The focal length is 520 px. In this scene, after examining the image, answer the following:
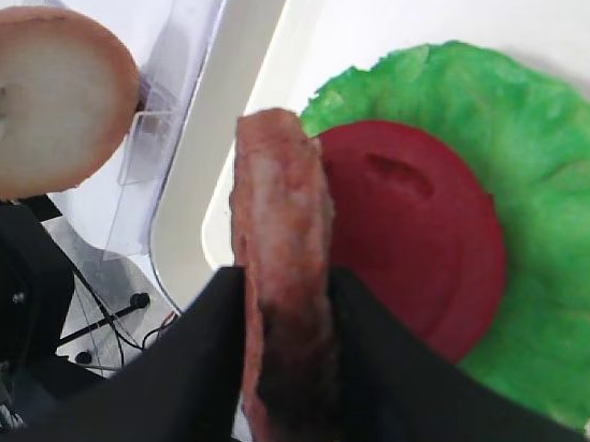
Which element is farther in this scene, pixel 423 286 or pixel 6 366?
pixel 6 366

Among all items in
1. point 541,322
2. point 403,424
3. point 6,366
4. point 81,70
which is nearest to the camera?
point 403,424

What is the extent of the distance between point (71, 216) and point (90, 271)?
2144mm

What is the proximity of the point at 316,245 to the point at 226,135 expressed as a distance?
14.5 cm

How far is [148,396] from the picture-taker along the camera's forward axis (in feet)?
0.23

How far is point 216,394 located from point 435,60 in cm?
10.8

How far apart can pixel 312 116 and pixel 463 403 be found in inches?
4.96

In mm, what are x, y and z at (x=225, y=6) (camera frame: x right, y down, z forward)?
(-26, -81, 195)

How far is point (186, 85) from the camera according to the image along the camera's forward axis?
9.99 inches

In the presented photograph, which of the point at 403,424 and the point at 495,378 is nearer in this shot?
the point at 403,424

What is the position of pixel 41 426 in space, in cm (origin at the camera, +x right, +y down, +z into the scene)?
(-2.9, 2.3, 6.1)

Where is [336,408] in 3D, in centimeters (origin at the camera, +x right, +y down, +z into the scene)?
(0.8, 3.7, 10.7)

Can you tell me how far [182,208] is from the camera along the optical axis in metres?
0.25

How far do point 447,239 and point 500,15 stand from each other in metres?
0.07

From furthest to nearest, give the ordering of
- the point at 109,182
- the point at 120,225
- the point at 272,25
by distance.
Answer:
the point at 109,182, the point at 120,225, the point at 272,25

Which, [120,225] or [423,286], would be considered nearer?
[423,286]

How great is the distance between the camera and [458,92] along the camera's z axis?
147mm

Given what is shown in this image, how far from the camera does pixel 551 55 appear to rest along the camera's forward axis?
14.8 centimetres

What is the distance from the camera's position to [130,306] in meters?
2.11

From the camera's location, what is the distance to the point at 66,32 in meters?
0.22

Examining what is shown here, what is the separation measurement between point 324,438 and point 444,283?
0.06m

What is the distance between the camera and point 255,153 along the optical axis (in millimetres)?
110

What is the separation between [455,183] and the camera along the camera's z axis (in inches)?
5.61
